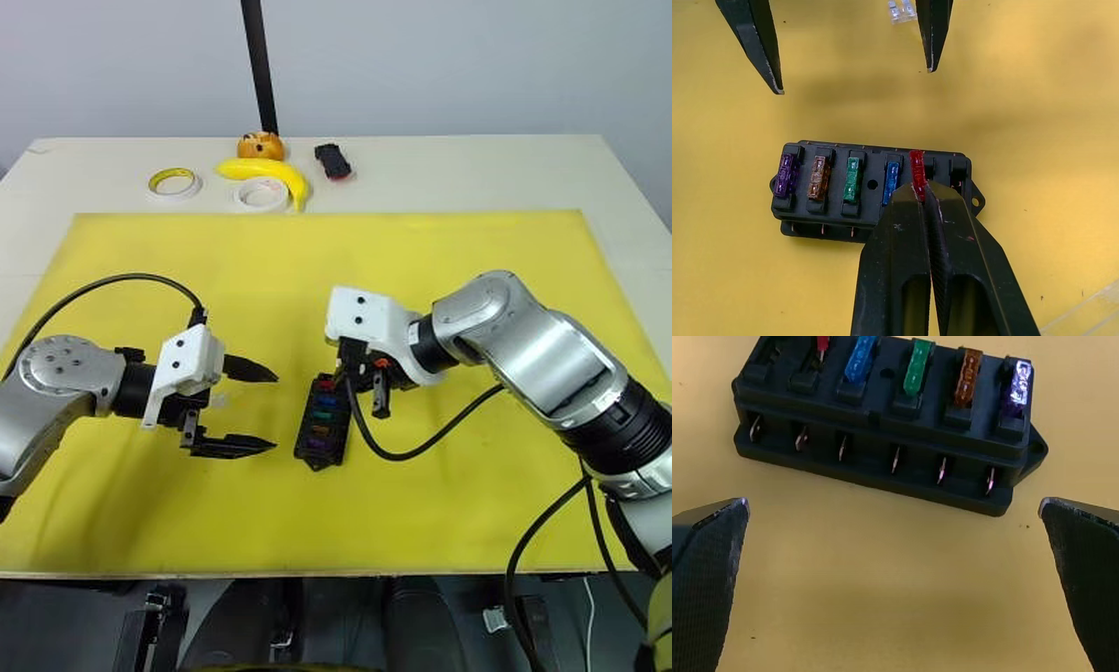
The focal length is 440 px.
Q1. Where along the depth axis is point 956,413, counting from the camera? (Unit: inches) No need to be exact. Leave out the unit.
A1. 5

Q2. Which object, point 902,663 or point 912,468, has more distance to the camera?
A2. point 912,468

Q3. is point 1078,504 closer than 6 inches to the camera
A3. Yes.

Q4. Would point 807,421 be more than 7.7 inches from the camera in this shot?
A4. No.

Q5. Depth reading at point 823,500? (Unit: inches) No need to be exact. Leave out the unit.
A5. 6

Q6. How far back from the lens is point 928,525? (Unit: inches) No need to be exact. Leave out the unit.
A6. 6

